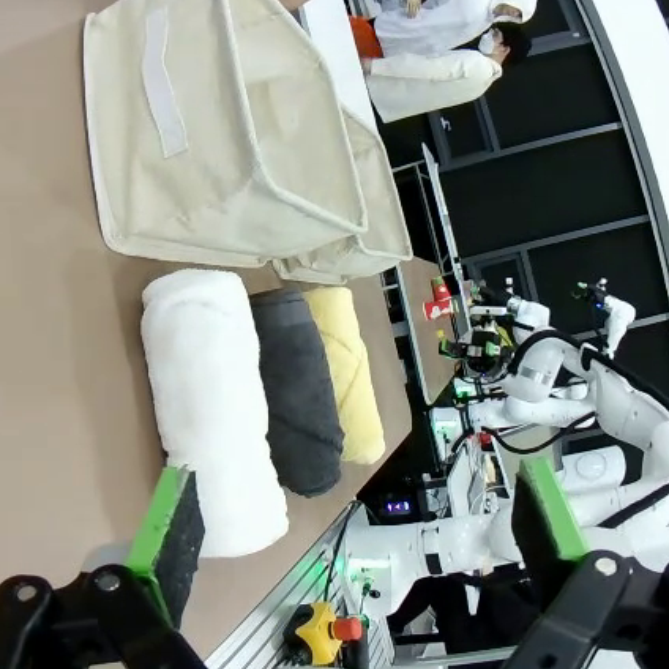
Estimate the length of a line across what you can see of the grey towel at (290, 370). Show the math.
Real span ≈ 20.4 cm
Endpoints: (274, 290), (317, 494)
Span in pixels = √((317 - 274)² + (494 - 290)²) = 208 px
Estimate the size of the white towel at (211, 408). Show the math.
Real span ≈ 20.6 cm
Endpoints: (188, 271), (237, 555)
Span in pixels = √((237 - 188)² + (555 - 271)²) = 288 px
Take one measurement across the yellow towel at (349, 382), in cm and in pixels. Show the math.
Real span ≈ 22.0 cm
Endpoints: (327, 288), (368, 463)
Span in pixels = √((368 - 327)² + (463 - 288)²) = 180 px
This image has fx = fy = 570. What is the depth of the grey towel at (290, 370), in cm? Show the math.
Depth = focal length × real span / span in pixels = 570 × 20.4 / 208 = 55.9 cm
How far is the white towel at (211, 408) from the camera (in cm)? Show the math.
Depth = focal length × real span / span in pixels = 570 × 20.6 / 288 = 40.8 cm
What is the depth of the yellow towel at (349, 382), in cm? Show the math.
Depth = focal length × real span / span in pixels = 570 × 22.0 / 180 = 69.7 cm
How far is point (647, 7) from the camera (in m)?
3.30
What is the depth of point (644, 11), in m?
3.31
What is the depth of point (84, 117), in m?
0.39
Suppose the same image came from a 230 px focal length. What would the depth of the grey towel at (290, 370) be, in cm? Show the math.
Depth = focal length × real span / span in pixels = 230 × 20.4 / 208 = 22.6 cm
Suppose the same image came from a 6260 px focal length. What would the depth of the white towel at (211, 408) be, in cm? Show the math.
Depth = focal length × real span / span in pixels = 6260 × 20.6 / 288 = 447.8 cm
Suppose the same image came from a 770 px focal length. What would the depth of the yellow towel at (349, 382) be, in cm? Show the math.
Depth = focal length × real span / span in pixels = 770 × 22.0 / 180 = 94.1 cm
